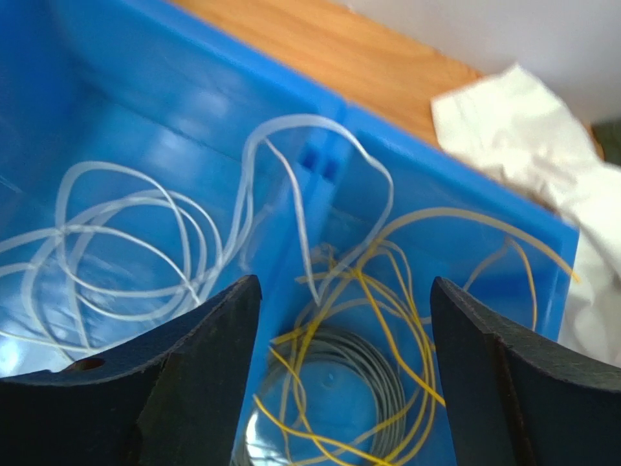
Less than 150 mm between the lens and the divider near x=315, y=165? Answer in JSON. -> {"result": false}
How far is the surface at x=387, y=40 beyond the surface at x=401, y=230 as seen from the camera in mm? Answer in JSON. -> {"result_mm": 55}
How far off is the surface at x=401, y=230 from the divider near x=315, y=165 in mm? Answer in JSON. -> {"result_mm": 118}
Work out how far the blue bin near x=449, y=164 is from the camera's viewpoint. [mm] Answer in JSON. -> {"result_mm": 214}
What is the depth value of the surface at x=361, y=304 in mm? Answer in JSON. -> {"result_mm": 296}
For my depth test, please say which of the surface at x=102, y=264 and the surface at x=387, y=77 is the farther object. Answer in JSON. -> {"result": "surface at x=387, y=77"}
